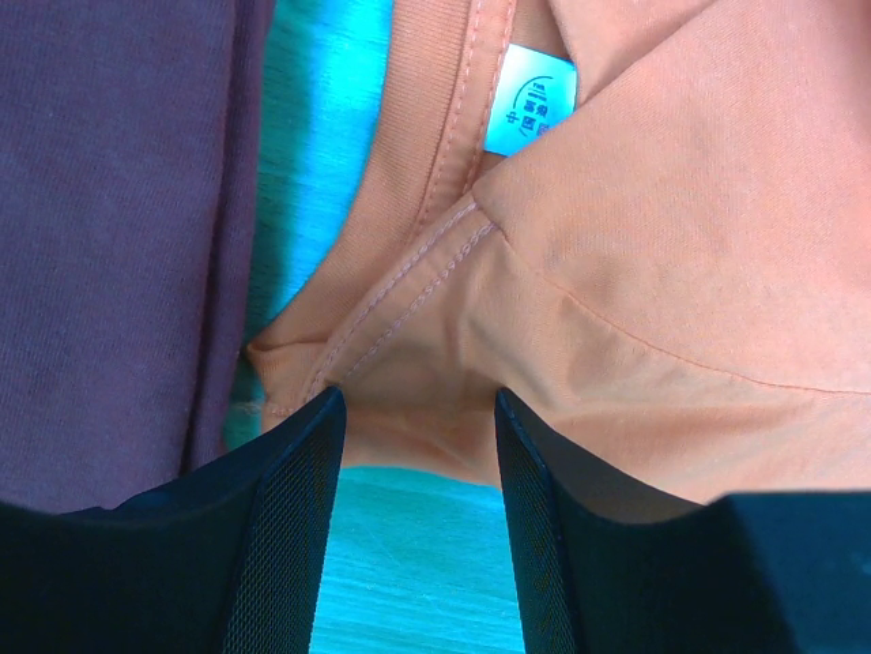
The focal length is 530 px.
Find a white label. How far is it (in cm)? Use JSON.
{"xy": [536, 89], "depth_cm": 13.0}
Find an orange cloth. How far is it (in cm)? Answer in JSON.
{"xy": [658, 271], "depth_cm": 14.3}
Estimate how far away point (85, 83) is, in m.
0.09
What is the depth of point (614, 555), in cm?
4.8
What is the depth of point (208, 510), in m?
0.07
